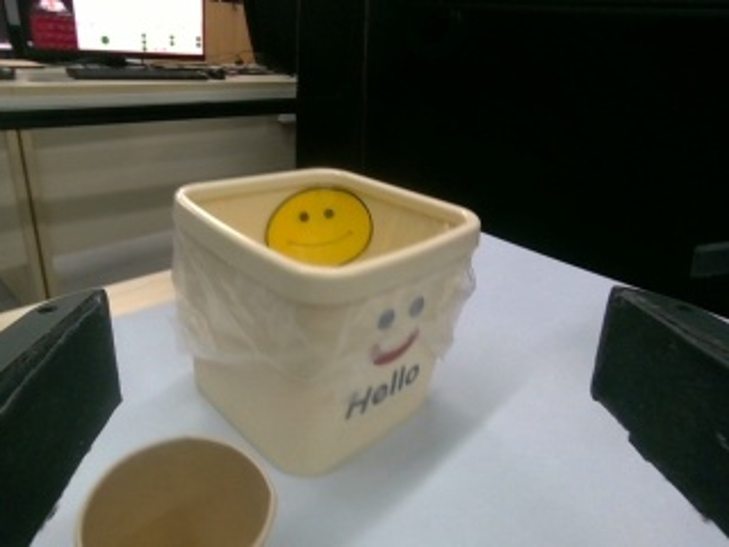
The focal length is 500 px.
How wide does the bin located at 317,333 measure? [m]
0.182 m
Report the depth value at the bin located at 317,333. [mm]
250 mm
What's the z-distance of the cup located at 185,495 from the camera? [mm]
234 mm
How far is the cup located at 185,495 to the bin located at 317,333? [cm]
9.9 cm
